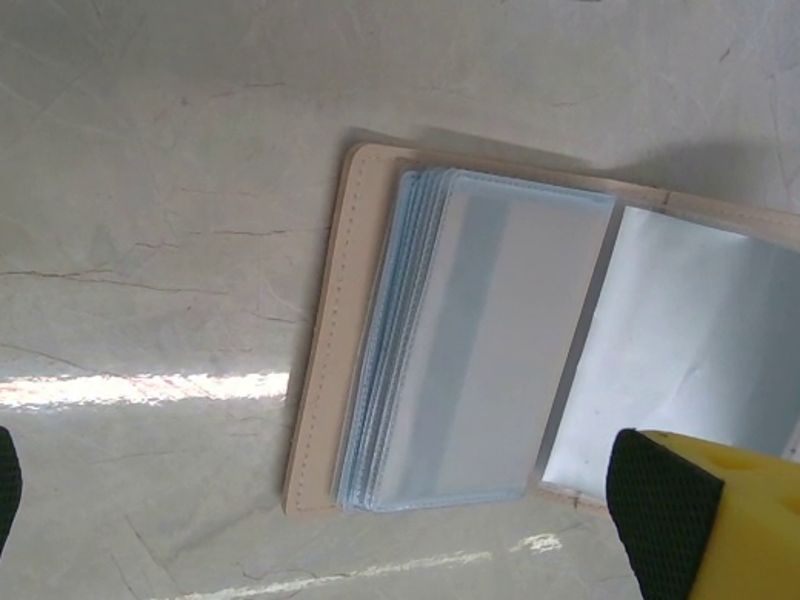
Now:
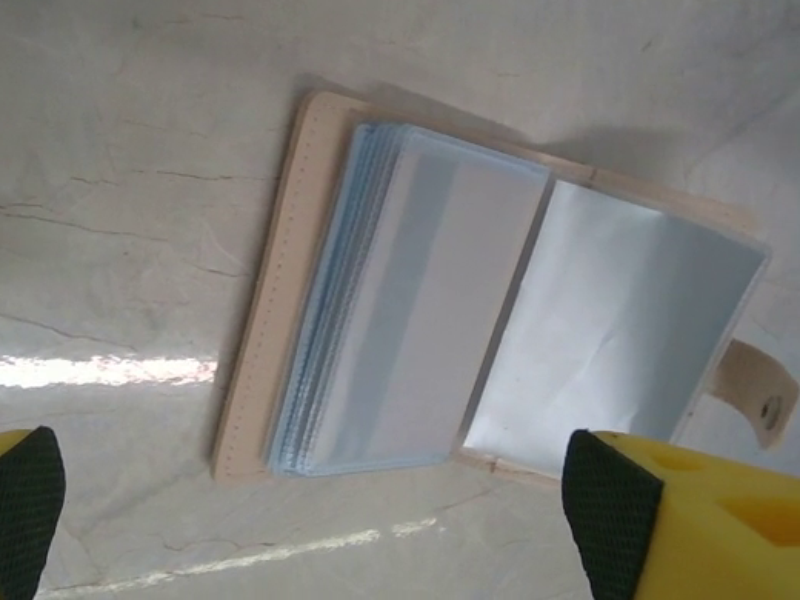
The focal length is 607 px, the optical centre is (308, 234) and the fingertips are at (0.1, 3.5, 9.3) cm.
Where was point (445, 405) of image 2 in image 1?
[518, 440]
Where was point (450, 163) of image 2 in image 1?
[501, 203]
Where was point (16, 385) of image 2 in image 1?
[99, 429]
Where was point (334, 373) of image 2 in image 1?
[396, 411]
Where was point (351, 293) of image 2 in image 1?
[407, 334]
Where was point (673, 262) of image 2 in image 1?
[762, 289]
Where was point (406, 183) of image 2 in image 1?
[457, 225]
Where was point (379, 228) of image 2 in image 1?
[431, 270]
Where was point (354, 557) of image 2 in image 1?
[435, 589]
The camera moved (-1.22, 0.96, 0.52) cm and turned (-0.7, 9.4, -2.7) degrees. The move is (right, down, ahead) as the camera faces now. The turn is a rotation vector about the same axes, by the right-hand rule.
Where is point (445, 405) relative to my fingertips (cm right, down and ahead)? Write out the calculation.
In image 1: (518, 440)
Lens distortion: small
With the camera's turn undone = (518, 440) rotated by (0.7, -9.4, 2.7) degrees = (402, 431)
Parallax in x = 402 - 445 = -43 px
Pixels from centre = 402 - 308 = 94 px
Depth = (focal length × move right - pixels from centre × move ahead) / parallax = (607 × (-1.22) - 94 × 0.52) / (-43) = (-740.54 - 48.88) / (-43) = -789.42 / (-43) = 18.4 cm
Right of the camera = (x - centre x) × depth / focal length = (445 - 308) × 18.4 / 607 = 4.2 cm
Down from the camera = (y - centre y) × depth / focal length = (405 - 234) × 18.4 / 607 = 5.2 cm
From the fingertips = (right, down, depth) - fingertips = (4.2, 5.2, 18.4) - (0.1, 3.5, 9.3) = (4.1, 1.7, 9.1) cm
Would closing now pinch that exact spot? no
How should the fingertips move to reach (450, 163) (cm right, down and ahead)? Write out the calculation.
In image 1: (501, 203)
Lens distortion: small
With the camera's turn undone = (501, 203) rotated by (0.7, -9.4, 2.7) degrees = (397, 203)
Parallax in x = 397 - 450 = -53 px
Pixels from centre = 397 - 308 = 89 px
Depth = (focal length × move right - pixels from centre × move ahead) / parallax = (607 × (-1.22) - 89 × 0.52) / (-53) = (-740.54 - 46.28) / (-53) = -786.82 / (-53) = 14.8 cm
Right of the camera = (x - centre x) × depth / focal length = (450 - 308) × 14.8 / 607 = 3.5 cm
Down from the camera = (y - centre y) × depth / focal length = (163 - 234) × 14.8 / 607 = -1.7 cm
From the fingertips = (right, down, depth) - fingertips = (3.5, -1.7, 14.8) - (0.1, 3.5, 9.3) = (3.4, -5.2, 5.5) cm
Would closing now pinch that exact spot? no
